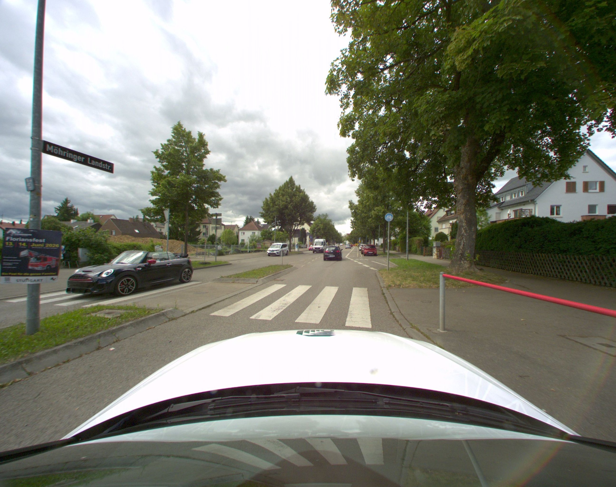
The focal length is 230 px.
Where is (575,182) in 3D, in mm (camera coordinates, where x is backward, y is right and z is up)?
(-26770, 30578, 6781)

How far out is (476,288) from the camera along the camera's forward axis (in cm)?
714

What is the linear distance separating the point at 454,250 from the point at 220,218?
16.4 metres

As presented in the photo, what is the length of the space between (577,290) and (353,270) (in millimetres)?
8451

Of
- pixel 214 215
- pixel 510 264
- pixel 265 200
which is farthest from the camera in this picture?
pixel 265 200

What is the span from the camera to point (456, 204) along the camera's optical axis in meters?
9.25

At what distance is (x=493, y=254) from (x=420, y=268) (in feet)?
14.3

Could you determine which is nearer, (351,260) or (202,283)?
(202,283)

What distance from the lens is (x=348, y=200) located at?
32.7 metres

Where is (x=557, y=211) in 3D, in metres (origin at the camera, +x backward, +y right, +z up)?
(-27.15, 28.84, 3.52)

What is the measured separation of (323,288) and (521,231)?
31.0 ft

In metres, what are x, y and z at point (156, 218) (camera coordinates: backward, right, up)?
(-14.63, -9.90, 1.49)

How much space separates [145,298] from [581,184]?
4211 cm

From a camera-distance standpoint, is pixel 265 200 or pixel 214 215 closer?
pixel 214 215

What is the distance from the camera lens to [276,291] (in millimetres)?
7473

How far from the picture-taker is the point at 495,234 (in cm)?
1211

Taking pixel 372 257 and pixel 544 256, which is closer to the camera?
pixel 544 256

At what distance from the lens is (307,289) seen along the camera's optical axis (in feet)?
25.7

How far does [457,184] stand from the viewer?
9.20 metres

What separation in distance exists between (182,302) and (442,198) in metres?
15.1

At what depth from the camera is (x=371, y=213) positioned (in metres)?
29.3

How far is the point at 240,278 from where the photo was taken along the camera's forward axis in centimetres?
957

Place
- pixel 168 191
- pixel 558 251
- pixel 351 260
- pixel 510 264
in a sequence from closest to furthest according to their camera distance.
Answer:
pixel 558 251, pixel 510 264, pixel 168 191, pixel 351 260
